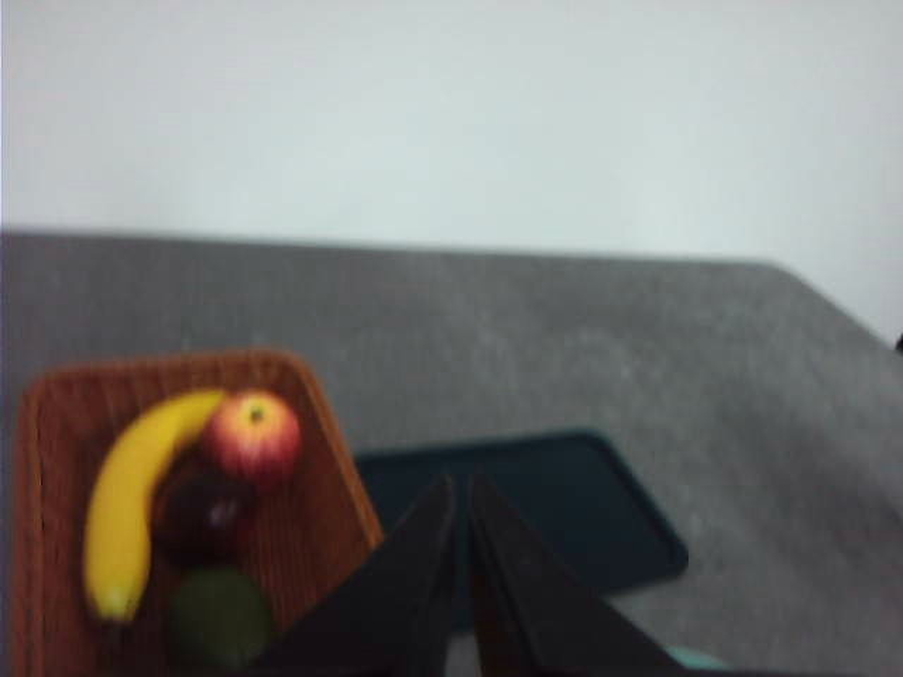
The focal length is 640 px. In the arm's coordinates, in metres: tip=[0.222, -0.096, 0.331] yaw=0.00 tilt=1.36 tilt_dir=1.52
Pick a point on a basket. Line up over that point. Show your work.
Basket: at (325, 467)
Going straight down, the gripper lands: below the picture
Gap right in the picture ≈ -0.042 m
Gap up in the picture ≈ 0.247 m
Picture right, in the arm's axes = (cos(yaw), sin(yaw)) = (cos(0.00), sin(0.00)) = (1.000, 0.000)
Picture up, in the arm's axes = (-sin(yaw), cos(yaw)) = (0.000, 1.000)
Move = gap right * picture right + gap up * picture up = -0.042 * (1.000, 0.000) + 0.247 * (0.000, 1.000) = (-0.042, 0.247) m
New position = tip + move = (0.222, -0.096) + (-0.042, 0.247) = (0.180, 0.151) m
Distance to move = sqrt((-0.042)^2 + 0.247^2) = 0.251 m
Lined up to begin with (within 0.02 m)? 0.251 >= 0.02, so no
